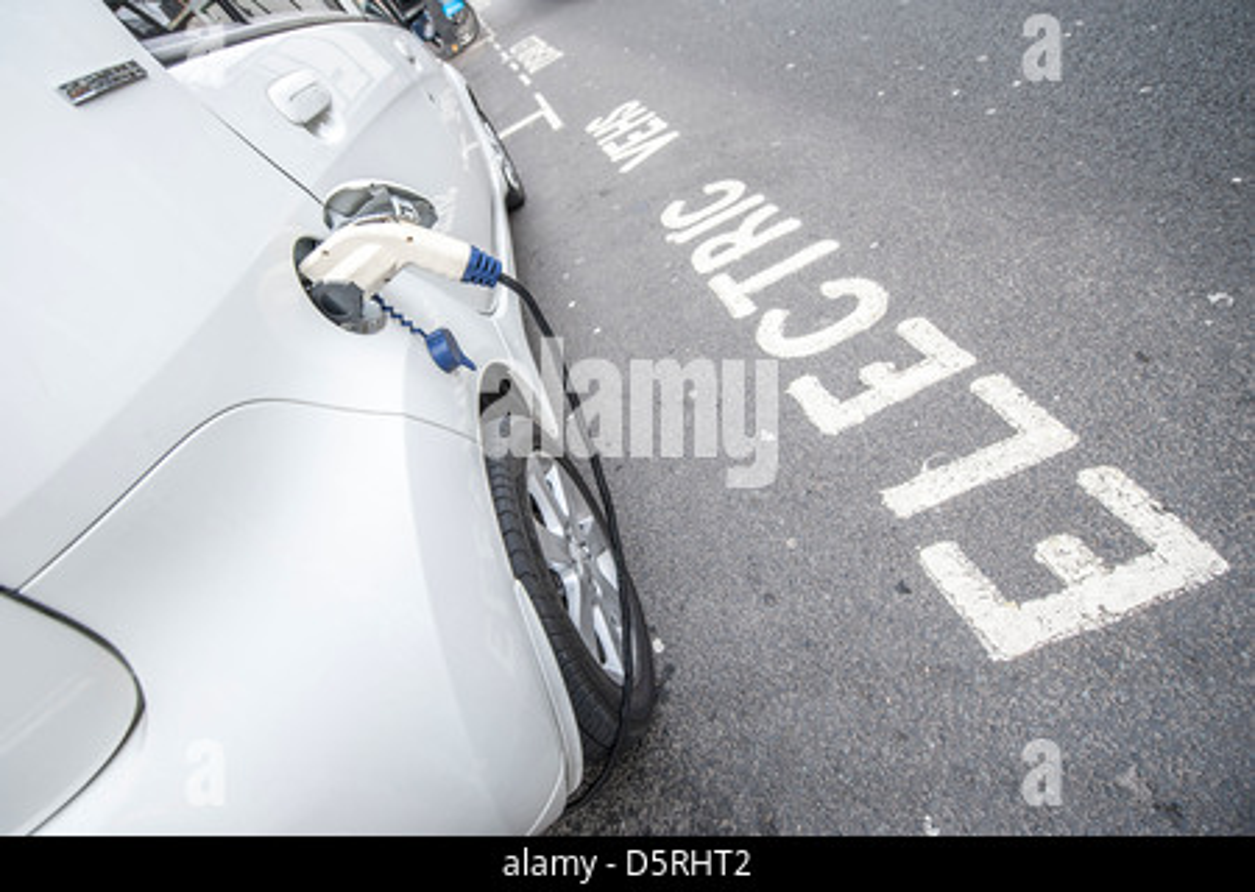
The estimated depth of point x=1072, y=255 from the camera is 148.9cm.
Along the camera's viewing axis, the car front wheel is 109.0cm out.
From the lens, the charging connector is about 96.4cm away.
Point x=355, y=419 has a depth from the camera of 85.4cm.
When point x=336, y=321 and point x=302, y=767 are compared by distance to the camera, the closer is point x=302, y=767.
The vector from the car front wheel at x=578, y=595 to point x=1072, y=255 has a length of 115.2cm.
